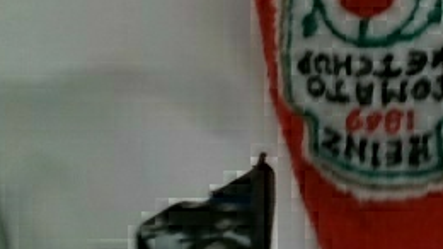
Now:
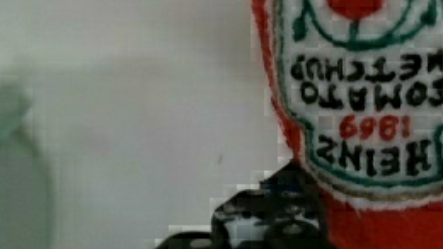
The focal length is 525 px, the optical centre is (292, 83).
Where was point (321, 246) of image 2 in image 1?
on the gripper
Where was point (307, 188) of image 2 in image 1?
on the gripper
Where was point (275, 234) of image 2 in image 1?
on the gripper
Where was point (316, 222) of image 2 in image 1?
on the gripper
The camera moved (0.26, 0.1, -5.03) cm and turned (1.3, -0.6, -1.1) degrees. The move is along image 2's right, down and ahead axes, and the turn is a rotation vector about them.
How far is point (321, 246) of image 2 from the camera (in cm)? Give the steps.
Same point in image 1: it moves with the camera, so can't triangulate
Depth by eye ≈ 10.4 cm
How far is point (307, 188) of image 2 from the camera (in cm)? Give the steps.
Same point in image 1: it moves with the camera, so can't triangulate
Depth by eye ≈ 13.7 cm
